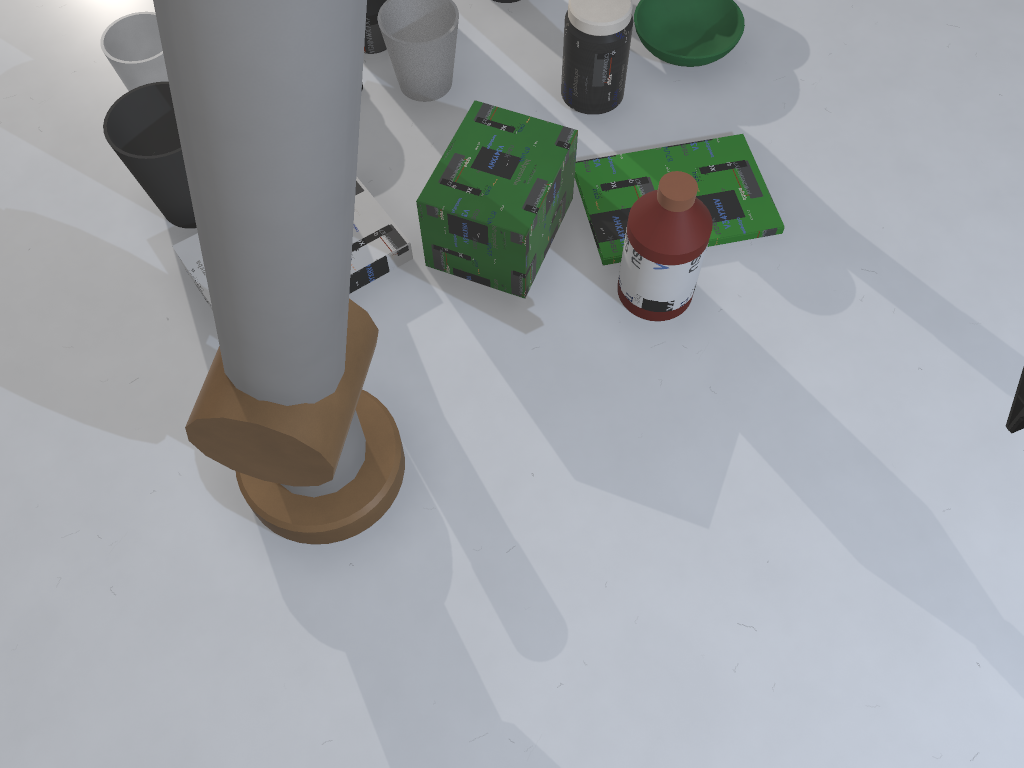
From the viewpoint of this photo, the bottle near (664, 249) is 73.6 centimetres away.
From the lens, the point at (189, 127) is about 36.6 centimetres away.
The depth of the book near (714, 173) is 89.2 centimetres.
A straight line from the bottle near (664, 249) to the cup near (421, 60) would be 33.3 centimetres long.
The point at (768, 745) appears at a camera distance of 65.1 centimetres.
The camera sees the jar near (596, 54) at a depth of 86.8 centimetres.
